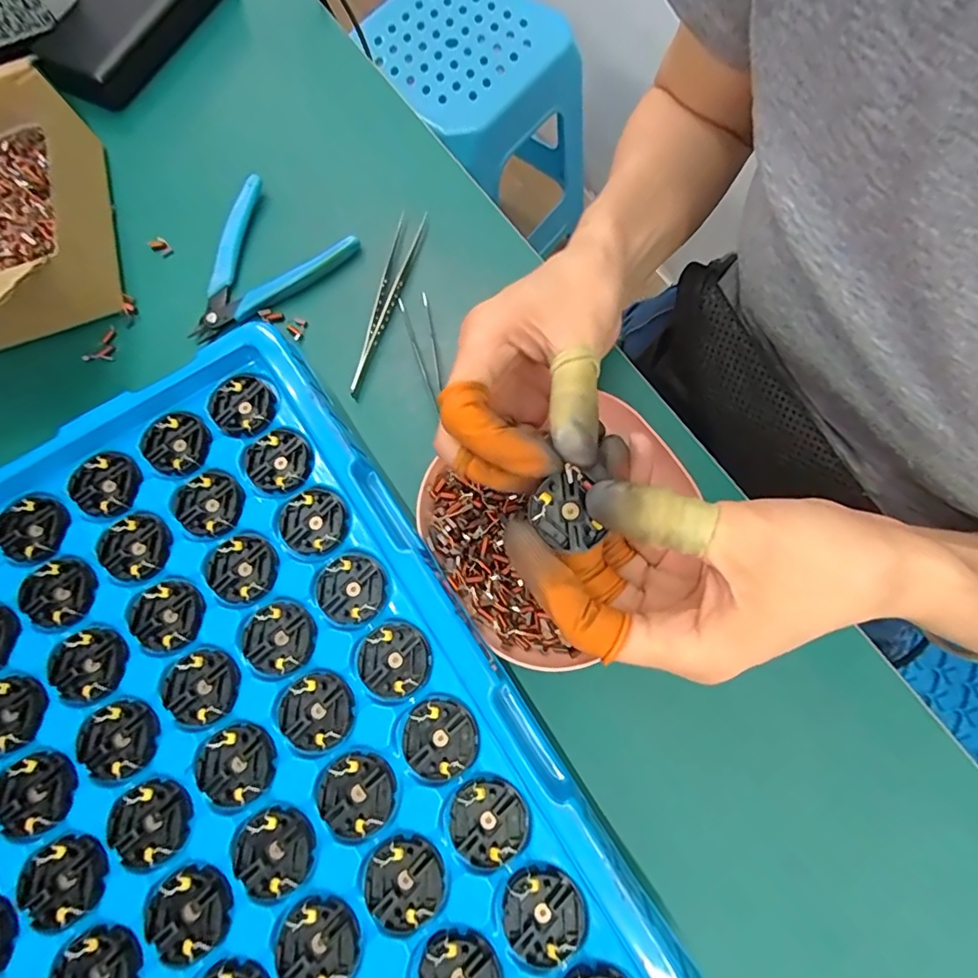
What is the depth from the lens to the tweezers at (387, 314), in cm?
34.0
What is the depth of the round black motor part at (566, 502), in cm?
20.4
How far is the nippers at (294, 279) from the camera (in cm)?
35.4
